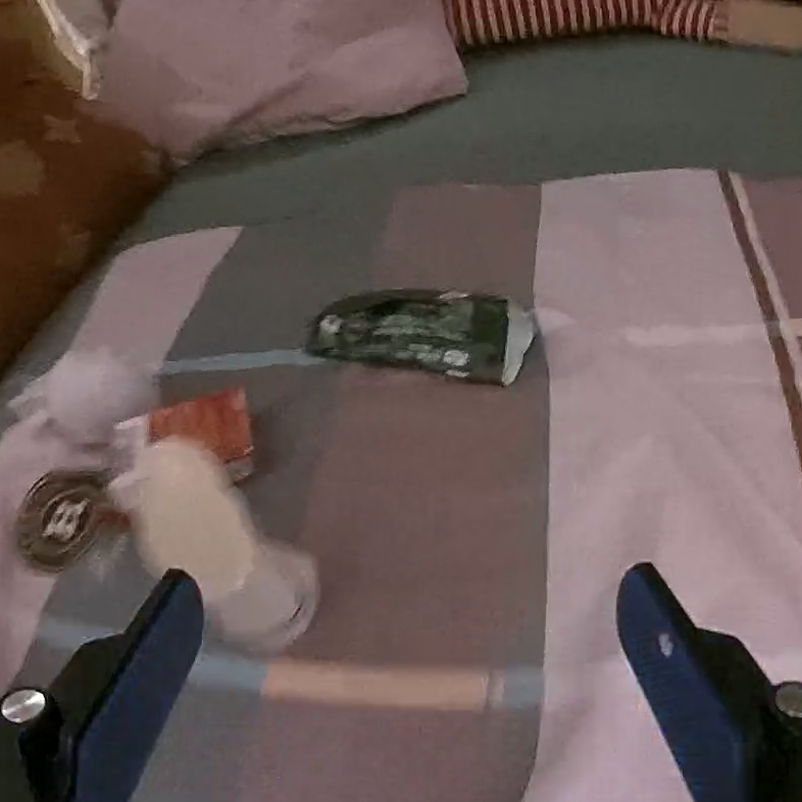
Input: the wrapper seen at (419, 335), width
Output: 4.7 centimetres
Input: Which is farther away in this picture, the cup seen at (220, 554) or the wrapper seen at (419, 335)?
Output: The wrapper
